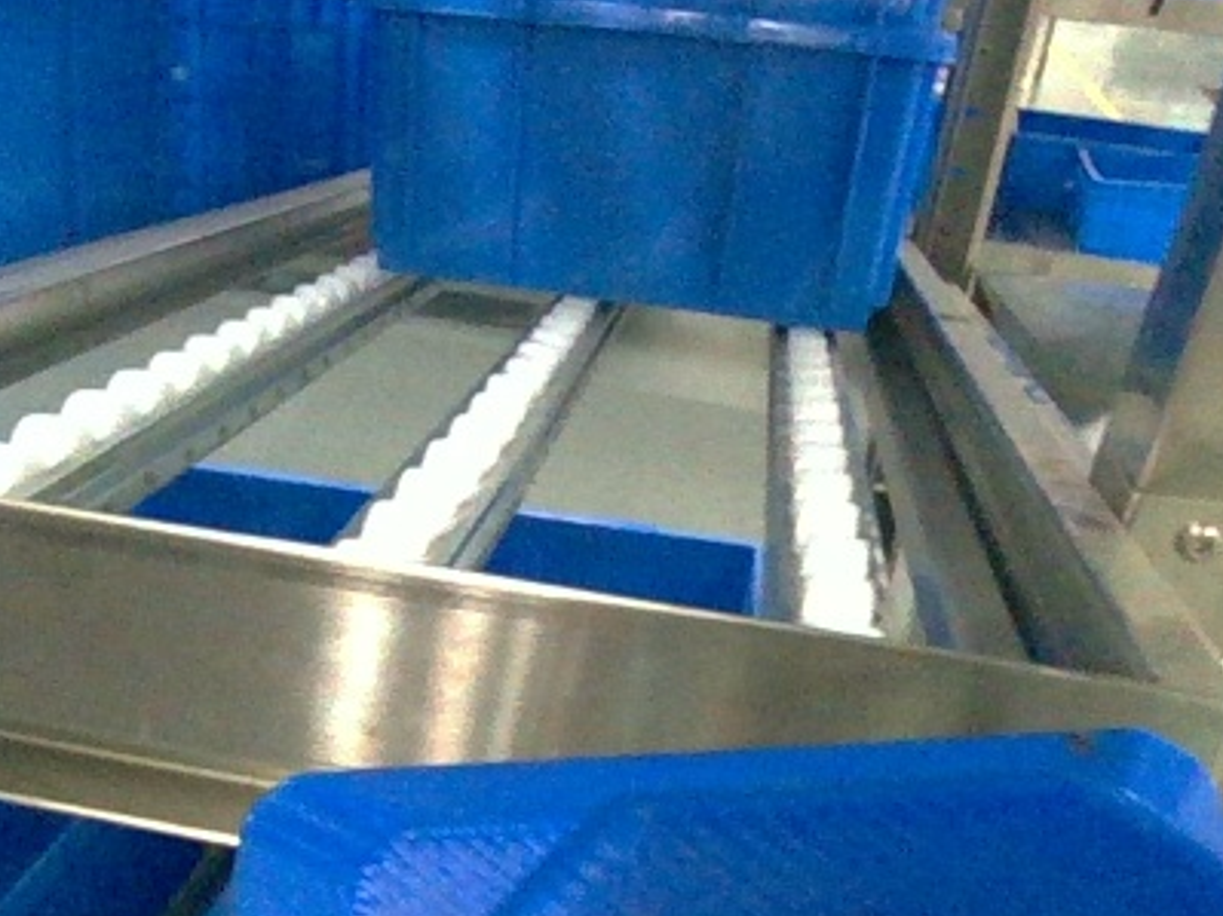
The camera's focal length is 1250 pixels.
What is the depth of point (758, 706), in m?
0.316
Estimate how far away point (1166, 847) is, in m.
0.068
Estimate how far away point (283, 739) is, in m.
0.345
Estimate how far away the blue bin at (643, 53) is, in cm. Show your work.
True span ≈ 32.4 cm
Edges: (381, 31), (937, 79)
Apparent span = √((937 − 381)² + (79 − 31)²) = 558 px
Distance from the camera = focal length × true span / apparent span = 1250 × 32.4 / 558 = 72.6 cm
